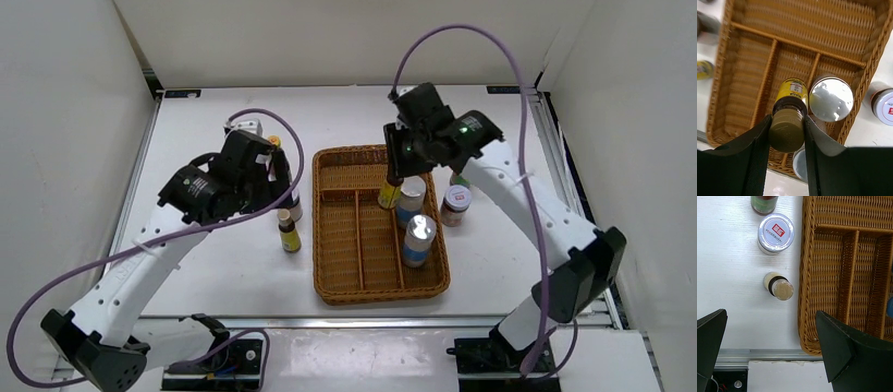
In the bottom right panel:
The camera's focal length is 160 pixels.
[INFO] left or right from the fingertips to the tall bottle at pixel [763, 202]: left
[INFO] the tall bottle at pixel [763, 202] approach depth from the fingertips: 0.215m
